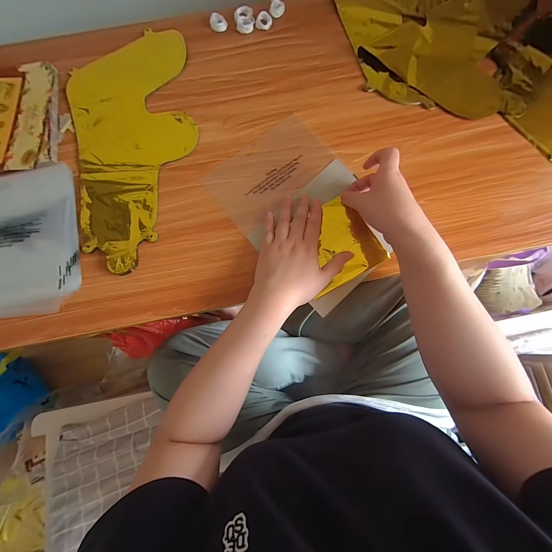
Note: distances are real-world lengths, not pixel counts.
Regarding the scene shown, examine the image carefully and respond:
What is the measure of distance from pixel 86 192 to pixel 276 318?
1.154 ft

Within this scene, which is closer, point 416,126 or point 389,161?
point 389,161

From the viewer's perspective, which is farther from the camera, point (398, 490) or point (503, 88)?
point (503, 88)

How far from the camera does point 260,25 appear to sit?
45.4cm

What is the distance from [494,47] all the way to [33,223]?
0.807m

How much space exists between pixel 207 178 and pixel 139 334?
0.350m

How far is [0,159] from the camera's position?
385 mm

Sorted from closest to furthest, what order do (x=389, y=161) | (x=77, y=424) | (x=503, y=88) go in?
(x=389, y=161) → (x=503, y=88) → (x=77, y=424)

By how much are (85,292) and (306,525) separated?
37.4cm

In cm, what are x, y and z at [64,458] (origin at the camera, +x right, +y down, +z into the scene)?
(-51.0, 43.9, 60.5)

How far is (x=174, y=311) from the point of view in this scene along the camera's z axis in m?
0.357

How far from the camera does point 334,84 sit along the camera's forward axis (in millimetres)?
431

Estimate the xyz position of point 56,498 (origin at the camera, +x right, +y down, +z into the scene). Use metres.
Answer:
(-0.516, 0.523, 0.591)

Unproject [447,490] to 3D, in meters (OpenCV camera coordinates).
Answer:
(0.131, 0.164, 0.192)

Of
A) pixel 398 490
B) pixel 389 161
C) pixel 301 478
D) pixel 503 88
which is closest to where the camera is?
pixel 398 490

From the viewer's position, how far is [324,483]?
225 mm

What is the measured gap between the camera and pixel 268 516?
0.207 m

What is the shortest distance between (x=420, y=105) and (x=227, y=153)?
32.9 cm

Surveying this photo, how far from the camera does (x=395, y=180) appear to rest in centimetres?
30.5

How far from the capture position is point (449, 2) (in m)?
0.445

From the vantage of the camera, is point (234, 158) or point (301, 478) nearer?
point (301, 478)

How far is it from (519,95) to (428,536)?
2.044ft

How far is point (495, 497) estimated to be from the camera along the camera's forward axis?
18.2 cm
